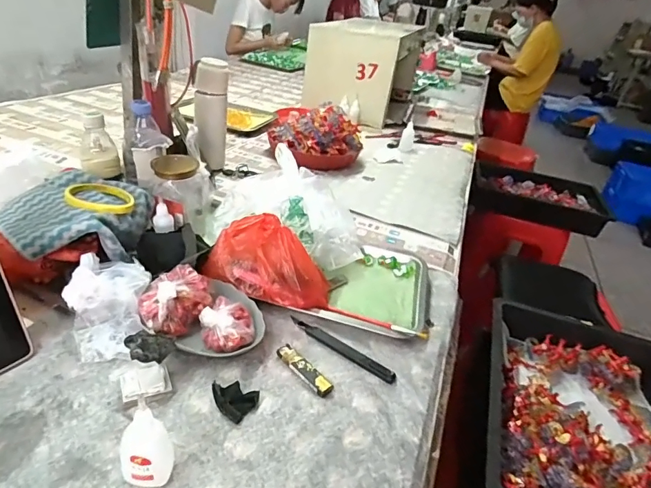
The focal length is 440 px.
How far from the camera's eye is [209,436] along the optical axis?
0.427 metres

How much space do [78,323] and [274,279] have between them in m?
0.239

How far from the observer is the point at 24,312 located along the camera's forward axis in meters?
0.518

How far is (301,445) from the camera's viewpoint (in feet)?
1.429

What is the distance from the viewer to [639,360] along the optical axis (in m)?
0.848

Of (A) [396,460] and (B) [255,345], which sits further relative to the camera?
(B) [255,345]

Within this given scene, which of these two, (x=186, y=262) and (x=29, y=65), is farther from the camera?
(x=29, y=65)

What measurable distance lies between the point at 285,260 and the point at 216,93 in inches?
18.71

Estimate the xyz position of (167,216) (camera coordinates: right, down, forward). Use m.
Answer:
(-0.237, -0.042, 0.644)

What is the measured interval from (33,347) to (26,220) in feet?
0.601

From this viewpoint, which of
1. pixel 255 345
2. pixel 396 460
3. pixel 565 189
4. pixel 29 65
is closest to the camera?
pixel 396 460

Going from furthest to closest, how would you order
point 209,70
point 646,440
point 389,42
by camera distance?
point 389,42, point 209,70, point 646,440

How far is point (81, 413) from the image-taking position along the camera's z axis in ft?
1.377

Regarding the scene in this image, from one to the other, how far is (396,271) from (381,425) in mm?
289

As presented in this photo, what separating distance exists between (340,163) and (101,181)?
0.565 m

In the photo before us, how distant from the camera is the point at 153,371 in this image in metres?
0.461

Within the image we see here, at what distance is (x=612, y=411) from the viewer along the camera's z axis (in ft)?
2.603

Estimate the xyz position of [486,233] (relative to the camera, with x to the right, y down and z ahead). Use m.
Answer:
(0.571, -0.038, 1.645)

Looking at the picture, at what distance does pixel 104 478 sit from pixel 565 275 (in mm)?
1227

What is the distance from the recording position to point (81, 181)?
632 mm

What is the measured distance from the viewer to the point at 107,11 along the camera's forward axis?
26.33 inches

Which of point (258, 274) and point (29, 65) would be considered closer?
point (258, 274)

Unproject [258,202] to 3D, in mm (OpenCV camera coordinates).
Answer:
(-106, -65, 682)
